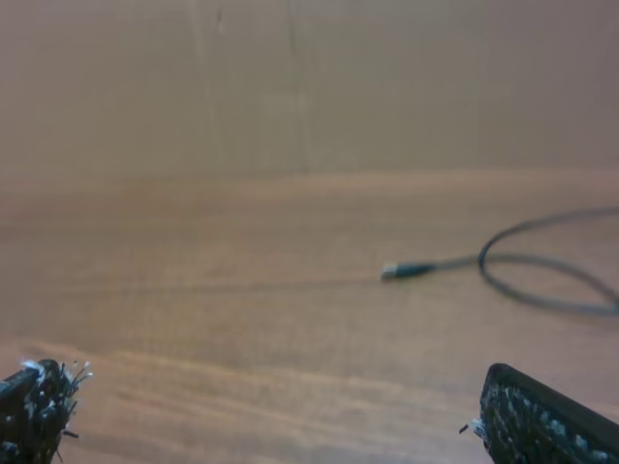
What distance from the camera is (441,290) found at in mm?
372

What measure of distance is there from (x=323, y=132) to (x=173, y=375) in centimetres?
40.2

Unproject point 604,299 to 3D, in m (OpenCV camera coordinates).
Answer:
(0.229, 0.053, 0.341)

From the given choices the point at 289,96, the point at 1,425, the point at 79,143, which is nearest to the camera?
the point at 1,425

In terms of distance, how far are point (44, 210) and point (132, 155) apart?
165 millimetres

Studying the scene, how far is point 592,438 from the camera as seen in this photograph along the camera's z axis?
0.220ft

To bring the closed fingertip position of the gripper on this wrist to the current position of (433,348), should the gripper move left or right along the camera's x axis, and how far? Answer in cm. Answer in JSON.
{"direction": "right", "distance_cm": 9.8}

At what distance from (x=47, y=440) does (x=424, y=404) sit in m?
0.244

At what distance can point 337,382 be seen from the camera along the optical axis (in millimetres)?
299

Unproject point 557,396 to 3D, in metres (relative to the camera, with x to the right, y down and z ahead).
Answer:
(0.045, 0.030, 0.078)

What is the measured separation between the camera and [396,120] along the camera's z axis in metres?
0.574

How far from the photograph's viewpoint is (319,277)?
16.07 inches

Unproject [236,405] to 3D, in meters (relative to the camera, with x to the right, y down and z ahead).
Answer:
(-0.051, 0.121, 0.290)

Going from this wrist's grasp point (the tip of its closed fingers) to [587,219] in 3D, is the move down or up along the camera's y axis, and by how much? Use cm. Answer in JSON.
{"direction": "up", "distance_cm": 4.7}

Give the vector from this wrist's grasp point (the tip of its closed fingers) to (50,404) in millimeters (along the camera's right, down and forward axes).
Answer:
(-46, 1, -12)

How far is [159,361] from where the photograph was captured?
33.3 cm

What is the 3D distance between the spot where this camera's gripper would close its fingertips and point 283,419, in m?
0.203

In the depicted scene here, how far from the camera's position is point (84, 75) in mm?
637

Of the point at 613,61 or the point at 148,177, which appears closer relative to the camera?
the point at 613,61

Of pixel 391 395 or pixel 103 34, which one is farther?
pixel 103 34

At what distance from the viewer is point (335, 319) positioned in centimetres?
35.5

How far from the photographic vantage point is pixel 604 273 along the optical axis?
1.207 ft

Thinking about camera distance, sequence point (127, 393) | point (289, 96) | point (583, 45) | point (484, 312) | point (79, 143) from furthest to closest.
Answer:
point (79, 143), point (289, 96), point (583, 45), point (484, 312), point (127, 393)

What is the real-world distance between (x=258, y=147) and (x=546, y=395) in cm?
59.2

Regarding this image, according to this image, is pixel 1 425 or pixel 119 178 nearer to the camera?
pixel 1 425

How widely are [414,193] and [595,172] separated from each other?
21.7 centimetres

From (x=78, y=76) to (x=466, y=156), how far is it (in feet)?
1.975
